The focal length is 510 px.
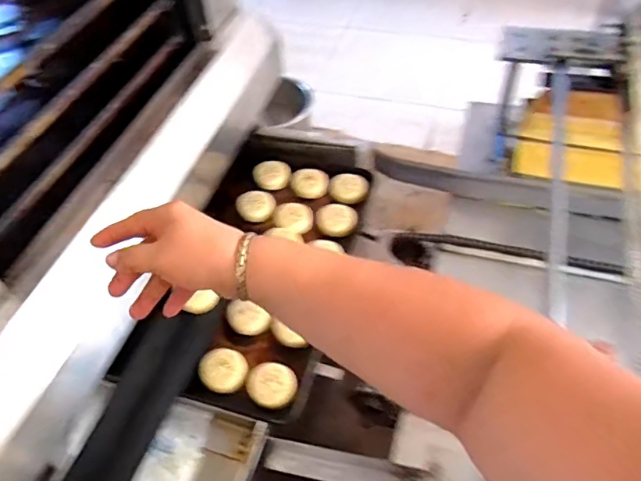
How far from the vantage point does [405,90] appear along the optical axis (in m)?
2.639

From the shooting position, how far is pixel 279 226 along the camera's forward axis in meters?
1.087

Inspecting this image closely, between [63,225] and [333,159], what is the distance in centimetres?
61.2

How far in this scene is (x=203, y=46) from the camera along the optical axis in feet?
3.418

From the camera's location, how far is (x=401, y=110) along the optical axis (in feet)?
7.783

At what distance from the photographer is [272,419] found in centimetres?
82.5

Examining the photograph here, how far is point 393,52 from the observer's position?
2600 millimetres

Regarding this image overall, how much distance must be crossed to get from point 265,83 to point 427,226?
95.3cm

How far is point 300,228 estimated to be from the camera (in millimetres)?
1053

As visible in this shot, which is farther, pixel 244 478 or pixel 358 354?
pixel 244 478

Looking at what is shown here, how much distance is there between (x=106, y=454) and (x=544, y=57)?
107.0 cm

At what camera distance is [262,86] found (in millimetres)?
1133

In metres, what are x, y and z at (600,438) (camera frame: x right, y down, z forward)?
(0.142, 0.101, 0.265)

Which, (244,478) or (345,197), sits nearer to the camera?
(244,478)

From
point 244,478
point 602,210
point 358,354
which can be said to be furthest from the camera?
point 602,210

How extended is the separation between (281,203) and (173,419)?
50.7cm

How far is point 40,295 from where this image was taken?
65.9 cm

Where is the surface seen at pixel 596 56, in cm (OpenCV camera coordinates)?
(54.5, -36.3, 102.7)

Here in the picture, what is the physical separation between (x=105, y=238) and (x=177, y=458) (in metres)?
0.505

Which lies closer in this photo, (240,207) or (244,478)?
(244,478)

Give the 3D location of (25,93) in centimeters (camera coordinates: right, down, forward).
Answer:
(-48.5, -24.2, 83.5)

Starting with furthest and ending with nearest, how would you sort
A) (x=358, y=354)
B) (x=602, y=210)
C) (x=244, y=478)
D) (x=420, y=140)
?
1. (x=420, y=140)
2. (x=602, y=210)
3. (x=244, y=478)
4. (x=358, y=354)

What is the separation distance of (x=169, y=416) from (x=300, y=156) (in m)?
0.625
